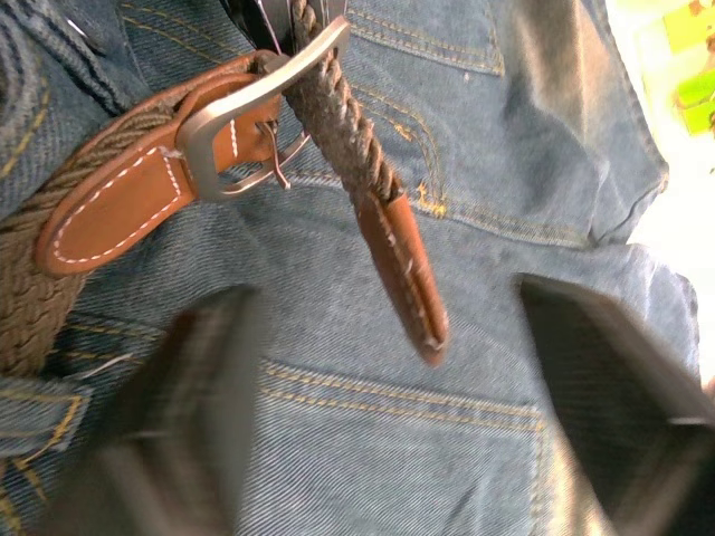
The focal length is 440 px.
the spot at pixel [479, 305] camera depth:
8 in
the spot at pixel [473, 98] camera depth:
9 in
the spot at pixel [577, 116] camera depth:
10 in
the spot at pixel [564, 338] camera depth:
3 in
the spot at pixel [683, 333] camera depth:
12 in
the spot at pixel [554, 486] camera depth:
8 in
